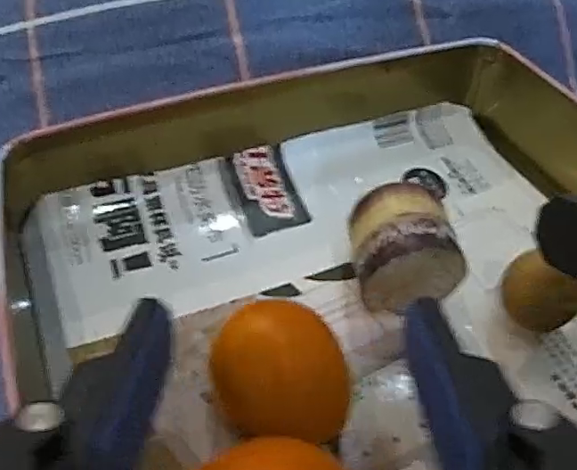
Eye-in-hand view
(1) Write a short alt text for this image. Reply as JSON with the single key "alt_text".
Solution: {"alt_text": "A robot gripper over a metal tray lined with printed packaging, holding round fruit-like items and a striped cylindrical piece, on a blue checked cloth."}
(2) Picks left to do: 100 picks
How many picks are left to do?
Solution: 100 picks
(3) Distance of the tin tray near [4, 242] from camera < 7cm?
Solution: Nope.
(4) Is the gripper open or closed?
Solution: It's open.
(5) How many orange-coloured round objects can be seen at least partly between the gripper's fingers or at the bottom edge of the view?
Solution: There are two of them.
